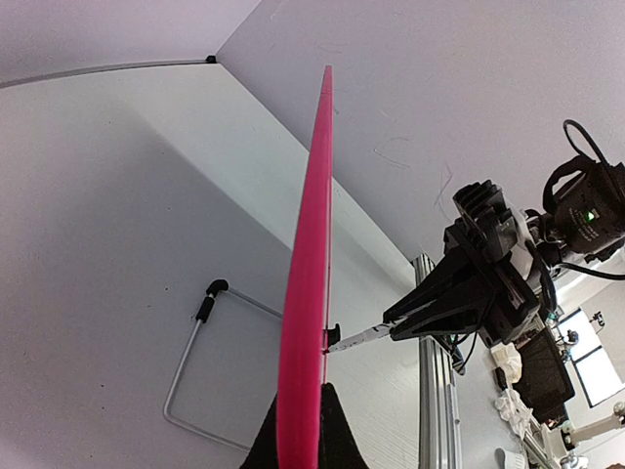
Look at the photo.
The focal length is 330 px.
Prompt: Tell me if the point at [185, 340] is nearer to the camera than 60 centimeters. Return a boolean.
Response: true

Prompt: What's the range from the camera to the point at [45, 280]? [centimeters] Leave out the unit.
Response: 20.0

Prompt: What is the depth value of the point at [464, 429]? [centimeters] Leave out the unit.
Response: 48.7

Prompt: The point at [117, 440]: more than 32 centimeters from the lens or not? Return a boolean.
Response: false

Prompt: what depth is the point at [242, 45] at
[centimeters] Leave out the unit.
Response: 71.6

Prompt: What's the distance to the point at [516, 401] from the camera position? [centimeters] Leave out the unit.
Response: 69.9

